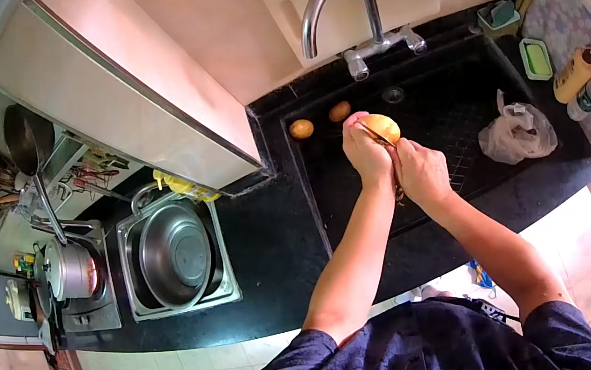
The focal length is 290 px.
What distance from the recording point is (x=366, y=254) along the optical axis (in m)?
0.405

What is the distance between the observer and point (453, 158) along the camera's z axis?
0.662m

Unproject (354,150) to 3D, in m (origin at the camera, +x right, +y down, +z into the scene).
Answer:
(0.090, -0.053, 0.430)

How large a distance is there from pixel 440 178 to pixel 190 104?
1.432 feet

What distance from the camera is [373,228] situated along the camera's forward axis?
408 mm

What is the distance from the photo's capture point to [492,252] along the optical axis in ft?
1.087

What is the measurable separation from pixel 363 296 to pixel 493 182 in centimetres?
45.1

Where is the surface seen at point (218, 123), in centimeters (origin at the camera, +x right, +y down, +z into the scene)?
(-15.7, -11.9, 54.8)

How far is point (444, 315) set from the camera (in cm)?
37.2

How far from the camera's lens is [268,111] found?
2.650 ft

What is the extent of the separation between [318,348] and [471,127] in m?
0.695

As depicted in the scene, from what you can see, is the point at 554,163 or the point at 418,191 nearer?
the point at 418,191

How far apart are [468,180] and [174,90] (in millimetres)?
668

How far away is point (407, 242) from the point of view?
2.020 feet

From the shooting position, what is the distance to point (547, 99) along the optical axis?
519mm

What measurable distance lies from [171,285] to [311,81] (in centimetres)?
76.7

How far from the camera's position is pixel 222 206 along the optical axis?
80.9cm

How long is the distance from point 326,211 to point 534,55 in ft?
2.434

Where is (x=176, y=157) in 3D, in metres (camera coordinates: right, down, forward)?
(-0.427, -0.087, 0.955)

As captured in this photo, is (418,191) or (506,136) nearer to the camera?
(418,191)
